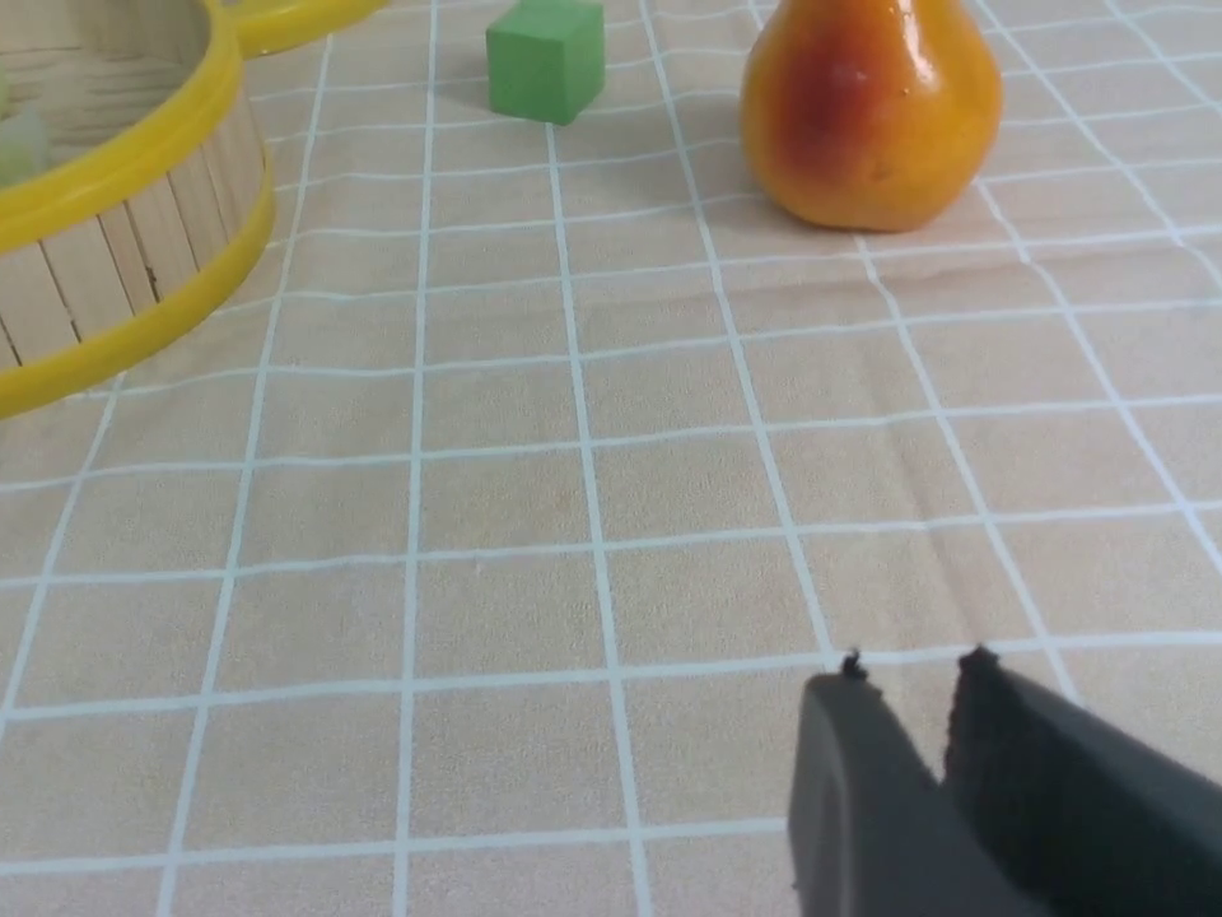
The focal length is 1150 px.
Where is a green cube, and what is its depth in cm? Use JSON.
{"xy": [558, 74], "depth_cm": 45.3}
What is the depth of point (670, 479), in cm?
31.7
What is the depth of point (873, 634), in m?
0.27
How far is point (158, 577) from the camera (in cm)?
31.0
